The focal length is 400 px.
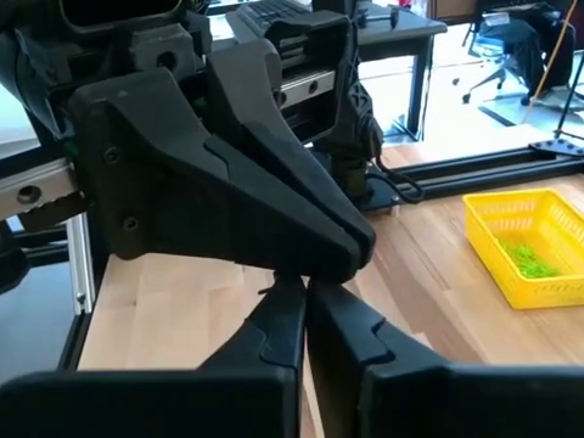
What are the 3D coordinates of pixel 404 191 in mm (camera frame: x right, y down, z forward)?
(168, -41, 608)

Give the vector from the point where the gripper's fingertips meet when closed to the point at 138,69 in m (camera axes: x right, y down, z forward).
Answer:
(-0.054, -0.066, 0.015)

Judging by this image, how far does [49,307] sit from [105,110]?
0.479 m

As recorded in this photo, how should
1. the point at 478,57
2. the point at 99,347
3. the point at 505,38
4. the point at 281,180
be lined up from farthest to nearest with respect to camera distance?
the point at 478,57 → the point at 505,38 → the point at 99,347 → the point at 281,180

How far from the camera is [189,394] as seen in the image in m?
0.034

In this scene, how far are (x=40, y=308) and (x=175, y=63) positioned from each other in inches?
18.79

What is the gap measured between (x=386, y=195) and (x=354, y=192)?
0.050m

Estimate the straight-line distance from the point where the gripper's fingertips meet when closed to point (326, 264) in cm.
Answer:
1.2

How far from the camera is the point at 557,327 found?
0.409 meters

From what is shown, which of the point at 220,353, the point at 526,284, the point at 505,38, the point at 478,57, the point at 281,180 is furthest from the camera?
the point at 478,57

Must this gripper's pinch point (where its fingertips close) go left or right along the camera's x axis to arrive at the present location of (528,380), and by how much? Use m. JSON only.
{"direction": "right", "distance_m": 0.017}

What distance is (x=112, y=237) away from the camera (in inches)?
4.68

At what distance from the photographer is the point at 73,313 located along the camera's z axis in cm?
47.1

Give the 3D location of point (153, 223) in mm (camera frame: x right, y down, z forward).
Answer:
(-45, 1, 126)

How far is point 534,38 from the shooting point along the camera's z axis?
253.9 cm

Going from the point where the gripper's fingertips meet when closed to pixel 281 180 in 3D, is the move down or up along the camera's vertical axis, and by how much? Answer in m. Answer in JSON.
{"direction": "up", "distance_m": 0.029}

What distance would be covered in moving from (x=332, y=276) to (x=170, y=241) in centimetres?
5.7

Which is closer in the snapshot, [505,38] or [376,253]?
[376,253]

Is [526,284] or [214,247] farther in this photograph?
[526,284]

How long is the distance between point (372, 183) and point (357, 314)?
0.543m

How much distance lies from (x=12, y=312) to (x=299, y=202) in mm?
531

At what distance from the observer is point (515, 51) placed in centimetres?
264.3

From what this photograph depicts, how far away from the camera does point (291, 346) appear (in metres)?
0.065

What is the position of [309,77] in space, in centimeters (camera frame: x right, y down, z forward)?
(0.8, -6.4, 17.8)

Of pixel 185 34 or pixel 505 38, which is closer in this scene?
pixel 185 34

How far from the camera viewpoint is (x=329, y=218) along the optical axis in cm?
10.1

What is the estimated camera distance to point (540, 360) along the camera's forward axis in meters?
0.380
